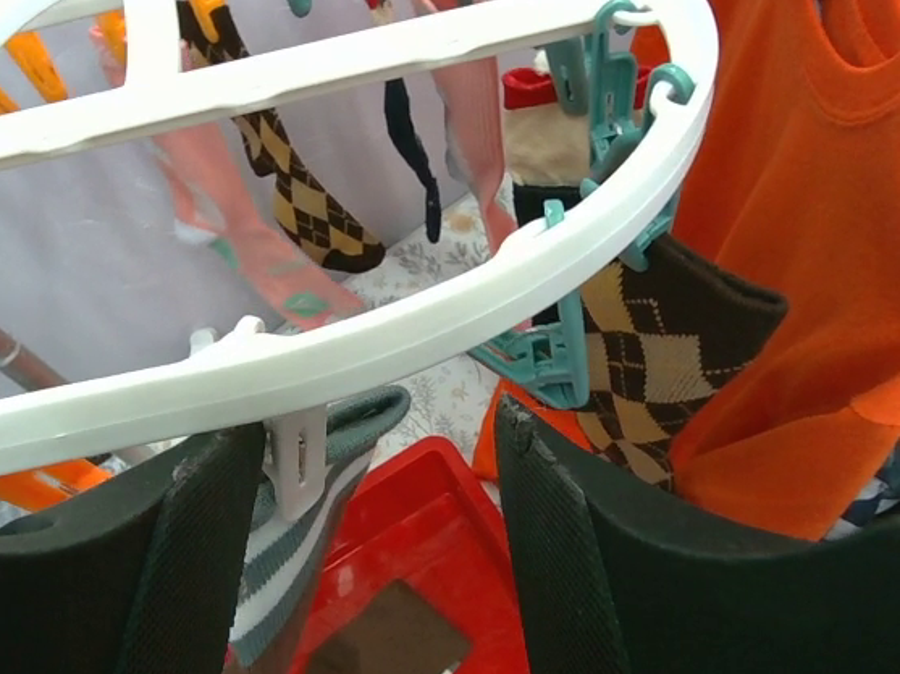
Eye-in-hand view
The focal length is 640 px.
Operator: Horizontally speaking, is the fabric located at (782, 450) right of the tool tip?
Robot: Yes.
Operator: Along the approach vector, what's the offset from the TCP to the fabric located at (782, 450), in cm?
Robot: 4.0cm.
